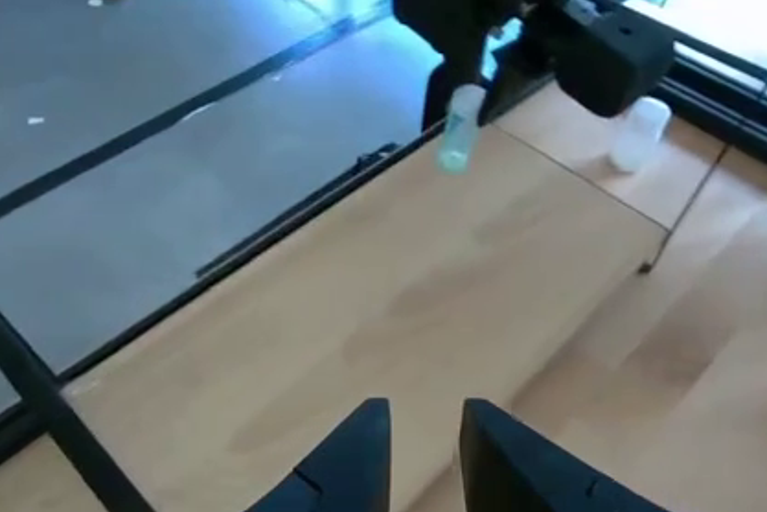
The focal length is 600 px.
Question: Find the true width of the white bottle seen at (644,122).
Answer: 3.9 centimeters

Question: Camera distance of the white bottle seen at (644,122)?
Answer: 52.7 centimeters

